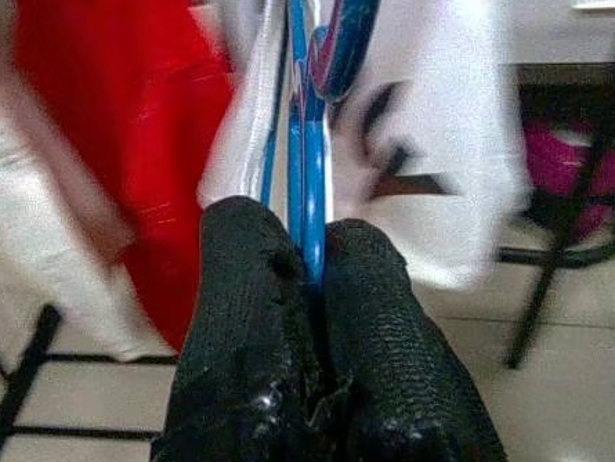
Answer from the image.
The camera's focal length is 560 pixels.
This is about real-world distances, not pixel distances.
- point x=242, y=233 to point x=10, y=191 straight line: 16 inches.
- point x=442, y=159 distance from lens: 16 inches.
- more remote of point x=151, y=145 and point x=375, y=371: Point x=151, y=145.
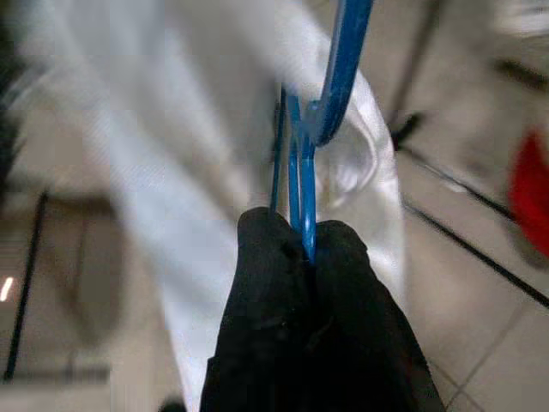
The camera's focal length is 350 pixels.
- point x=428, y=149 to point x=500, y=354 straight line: 20 inches.
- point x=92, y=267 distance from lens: 34 inches.
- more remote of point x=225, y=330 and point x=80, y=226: Point x=80, y=226.
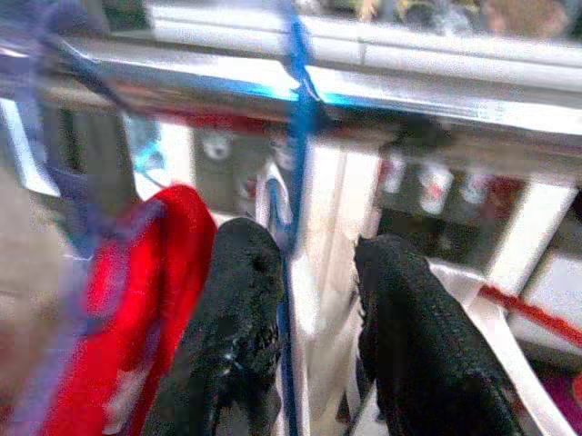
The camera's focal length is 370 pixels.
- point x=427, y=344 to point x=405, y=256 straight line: 1 inch.
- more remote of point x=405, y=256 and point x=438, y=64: Point x=438, y=64.
